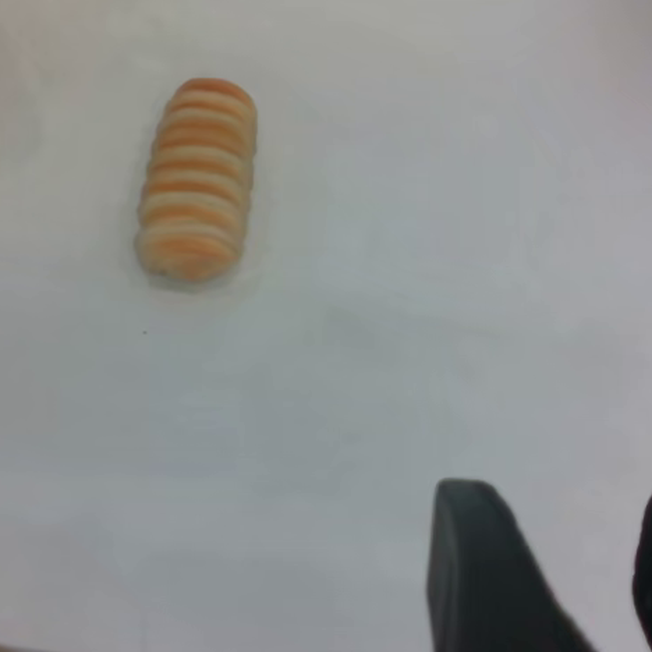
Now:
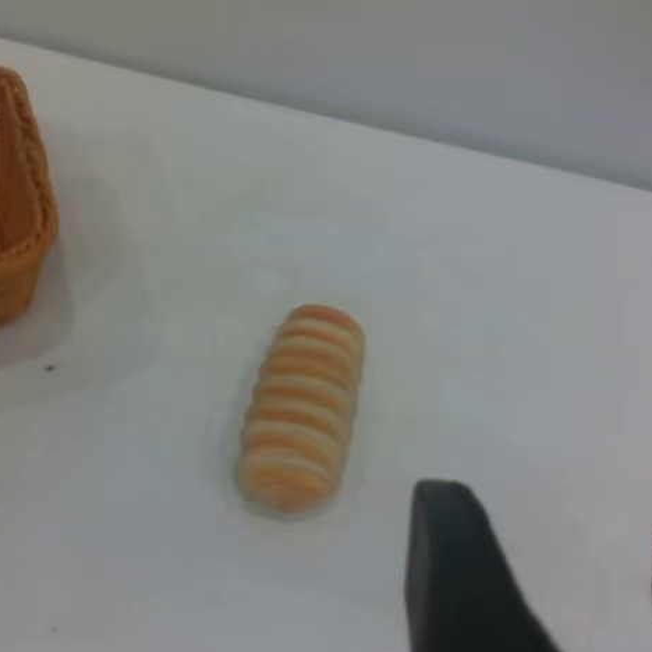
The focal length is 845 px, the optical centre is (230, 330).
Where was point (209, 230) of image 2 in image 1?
[82, 14]
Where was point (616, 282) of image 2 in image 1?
[501, 38]
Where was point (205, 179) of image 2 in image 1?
out of view
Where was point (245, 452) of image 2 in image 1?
[145, 226]
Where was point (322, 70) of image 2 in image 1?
out of view
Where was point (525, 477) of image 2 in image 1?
[422, 229]
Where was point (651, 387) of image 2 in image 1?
[537, 136]
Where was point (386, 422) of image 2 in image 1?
[285, 191]
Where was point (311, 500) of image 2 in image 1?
[216, 267]
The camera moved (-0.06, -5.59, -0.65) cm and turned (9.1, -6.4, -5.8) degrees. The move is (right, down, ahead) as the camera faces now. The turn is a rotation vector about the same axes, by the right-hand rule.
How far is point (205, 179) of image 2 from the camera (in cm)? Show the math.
Match in image 1: out of view, so can't triangulate
Depth: about 69.0 cm
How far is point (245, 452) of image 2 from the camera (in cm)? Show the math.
Match in image 1: (145, 226)
Lens distortion: small
With the camera's turn undone = (145, 226) rotated by (-9.1, 6.4, 5.8) degrees = (244, 358)
Parallax in y = 358 - 452 = -94 px
Pixels from centre = 358 - 330 = 28 px
Depth = (focal length * move down - pixels from centre * move ahead) / parallax = (845 * (-5.59) - 28 * (-0.65)) / (-94) = (-4723.55 - (-18.2)) / (-94) = -4705.35 / (-94) = 50.1 cm
